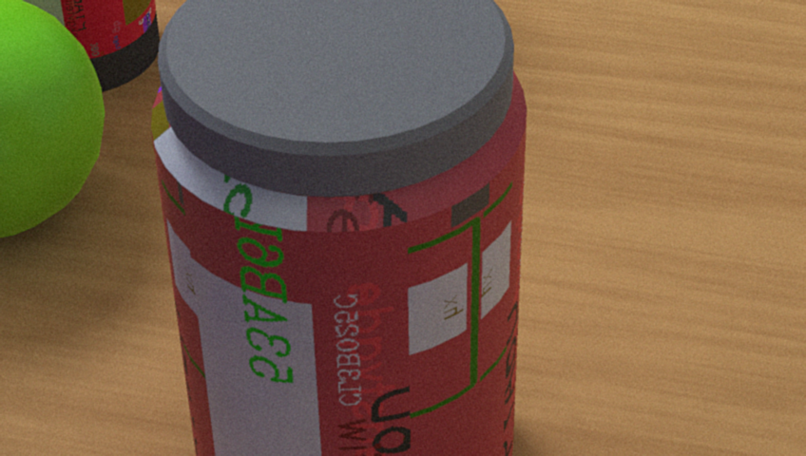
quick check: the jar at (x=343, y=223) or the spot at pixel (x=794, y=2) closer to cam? the jar at (x=343, y=223)
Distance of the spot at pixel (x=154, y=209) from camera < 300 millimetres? nope
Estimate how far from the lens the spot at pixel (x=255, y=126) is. 368 millimetres
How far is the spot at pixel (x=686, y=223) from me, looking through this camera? 556 millimetres
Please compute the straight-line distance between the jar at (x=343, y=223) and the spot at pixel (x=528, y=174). 209 millimetres
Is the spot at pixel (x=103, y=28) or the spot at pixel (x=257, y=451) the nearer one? the spot at pixel (x=257, y=451)
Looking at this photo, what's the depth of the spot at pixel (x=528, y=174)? 575 millimetres
